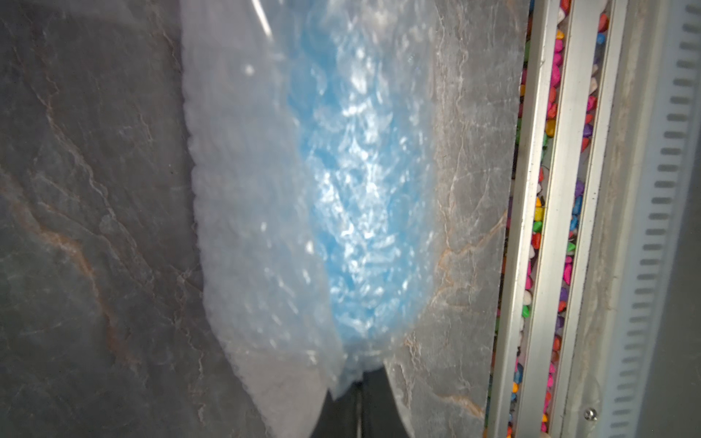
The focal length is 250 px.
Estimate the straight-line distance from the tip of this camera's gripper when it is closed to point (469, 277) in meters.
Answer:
0.107

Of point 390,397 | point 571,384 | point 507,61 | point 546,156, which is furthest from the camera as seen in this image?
point 571,384

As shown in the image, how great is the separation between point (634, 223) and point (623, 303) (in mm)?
58

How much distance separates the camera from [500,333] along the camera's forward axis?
0.180m

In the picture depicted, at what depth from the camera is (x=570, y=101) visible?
163 mm

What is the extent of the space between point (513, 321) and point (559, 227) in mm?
71

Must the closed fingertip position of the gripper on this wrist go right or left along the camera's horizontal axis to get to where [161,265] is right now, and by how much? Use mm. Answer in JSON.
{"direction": "left", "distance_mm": 111}

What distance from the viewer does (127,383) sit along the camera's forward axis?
0.489 ft

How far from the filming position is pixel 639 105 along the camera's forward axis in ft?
0.546

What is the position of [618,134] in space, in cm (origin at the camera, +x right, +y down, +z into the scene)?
(18.2, -5.2, 16.8)

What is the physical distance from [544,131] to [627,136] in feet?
0.195

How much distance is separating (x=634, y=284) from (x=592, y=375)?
0.074 meters

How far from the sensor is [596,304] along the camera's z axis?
18.3 cm

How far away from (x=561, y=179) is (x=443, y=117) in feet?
0.320

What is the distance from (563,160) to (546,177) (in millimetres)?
14

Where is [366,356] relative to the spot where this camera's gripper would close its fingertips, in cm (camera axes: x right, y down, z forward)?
(0.4, -0.7, -1.3)

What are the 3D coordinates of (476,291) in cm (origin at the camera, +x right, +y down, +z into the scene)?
(8.5, 4.8, 16.8)

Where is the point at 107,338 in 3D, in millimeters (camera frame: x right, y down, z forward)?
(-144, 67, 144)

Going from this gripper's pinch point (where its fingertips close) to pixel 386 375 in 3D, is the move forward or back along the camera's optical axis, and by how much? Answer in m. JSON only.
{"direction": "back", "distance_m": 0.021}

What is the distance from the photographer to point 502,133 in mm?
155

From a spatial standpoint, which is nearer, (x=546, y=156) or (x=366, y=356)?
(x=366, y=356)

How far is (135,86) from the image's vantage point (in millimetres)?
128

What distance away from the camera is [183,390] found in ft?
0.505

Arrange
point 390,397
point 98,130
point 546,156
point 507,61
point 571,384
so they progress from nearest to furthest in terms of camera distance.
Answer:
point 390,397, point 98,130, point 507,61, point 546,156, point 571,384

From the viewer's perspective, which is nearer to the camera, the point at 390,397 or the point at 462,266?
the point at 390,397

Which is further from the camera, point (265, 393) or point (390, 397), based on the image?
point (265, 393)

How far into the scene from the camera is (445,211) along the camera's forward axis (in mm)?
157
